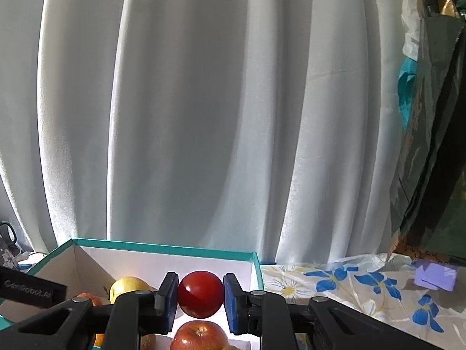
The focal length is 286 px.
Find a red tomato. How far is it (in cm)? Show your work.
Position in the image: (200, 292)
Edge pixels: (201, 270), (201, 319)
Size in the image = 319 - 270 = 49 px
True size ~ 2.4 cm
Distance = focal length * true size / size in the image = 286 * 2.4 / 49 = 14.0 cm
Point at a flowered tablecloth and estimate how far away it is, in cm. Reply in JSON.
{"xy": [386, 299], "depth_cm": 42.0}
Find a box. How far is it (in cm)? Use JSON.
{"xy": [258, 272], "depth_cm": 34.2}
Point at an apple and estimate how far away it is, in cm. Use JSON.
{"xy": [198, 339], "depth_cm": 29.4}
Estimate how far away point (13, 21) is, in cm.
38.3
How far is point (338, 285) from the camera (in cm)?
47.4
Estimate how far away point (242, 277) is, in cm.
39.4
